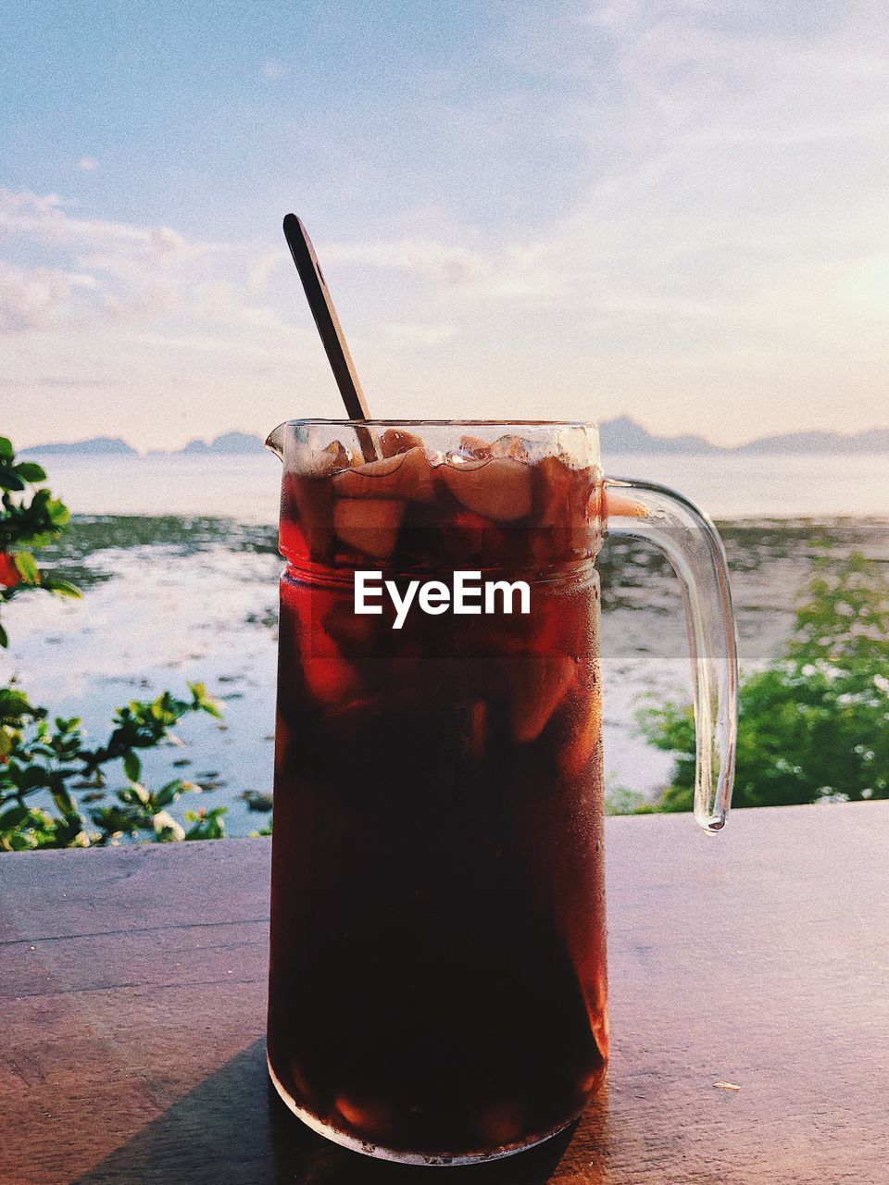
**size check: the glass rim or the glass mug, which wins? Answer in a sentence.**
Between the glass rim and the glass mug, the one that would be longer end to end is the glass mug.

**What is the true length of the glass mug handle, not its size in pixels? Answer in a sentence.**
A ruler laid along the glass mug handle would read about 4.3in.

